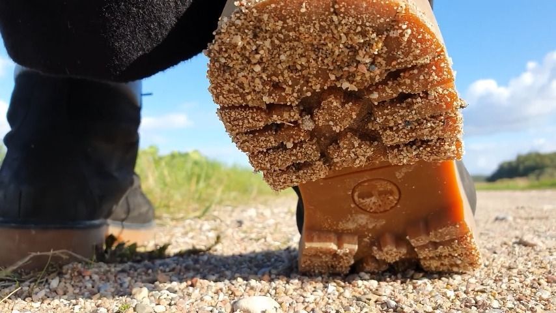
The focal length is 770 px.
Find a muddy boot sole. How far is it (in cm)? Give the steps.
Location: (389, 220)
Edges: (304, 223), (472, 216)
Size in pixels = sqrt((472 - 304)^2 + (223 - 216)^2) = 168 px
Actual size ≈ 9.0 cm
Depth = focal length * actual size / size in pixels = 770 * 9.0 / 168 = 41.2 cm
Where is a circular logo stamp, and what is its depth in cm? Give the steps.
Location: (375, 195)
Edges: (351, 195), (400, 194)
Size in pixels = sqrt((400 - 351)^2 + (195 - 194)^2) = 49 px
Actual size ≈ 2.6 cm
Depth = focal length * actual size / size in pixels = 770 * 2.6 / 49 = 40.9 cm
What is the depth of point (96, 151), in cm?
47.0
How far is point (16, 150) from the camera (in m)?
0.453
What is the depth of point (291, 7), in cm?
34.4
